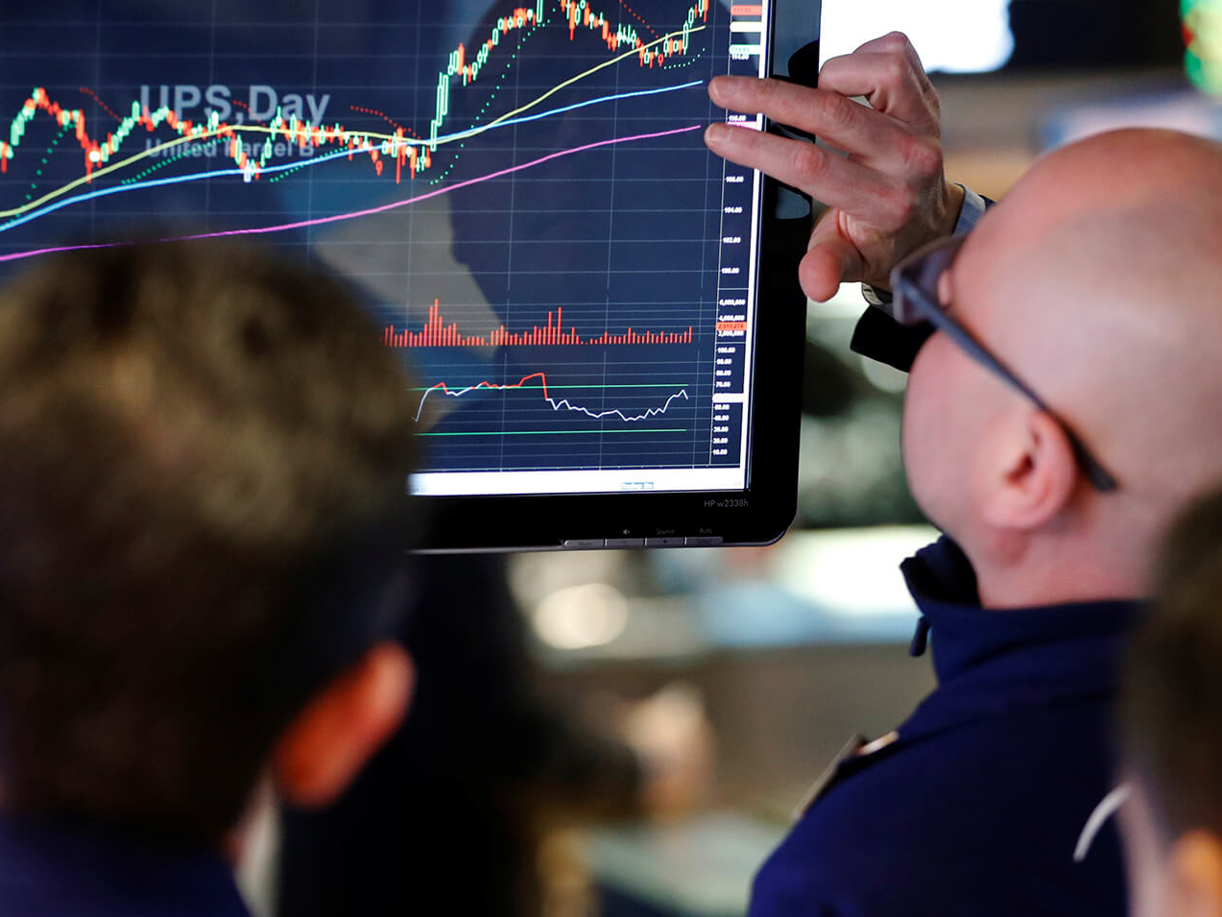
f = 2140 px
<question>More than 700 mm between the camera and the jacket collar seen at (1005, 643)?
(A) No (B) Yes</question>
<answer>(B)</answer>
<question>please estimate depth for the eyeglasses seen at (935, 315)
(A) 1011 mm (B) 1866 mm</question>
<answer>(A)</answer>
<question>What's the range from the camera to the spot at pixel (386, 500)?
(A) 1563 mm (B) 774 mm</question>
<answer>(B)</answer>
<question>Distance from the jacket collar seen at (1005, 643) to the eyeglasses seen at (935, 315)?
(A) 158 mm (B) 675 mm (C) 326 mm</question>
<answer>(A)</answer>
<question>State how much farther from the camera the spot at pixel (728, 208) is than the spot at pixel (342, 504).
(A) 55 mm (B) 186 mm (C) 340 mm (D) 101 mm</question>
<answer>(C)</answer>
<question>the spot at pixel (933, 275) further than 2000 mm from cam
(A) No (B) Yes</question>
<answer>(A)</answer>
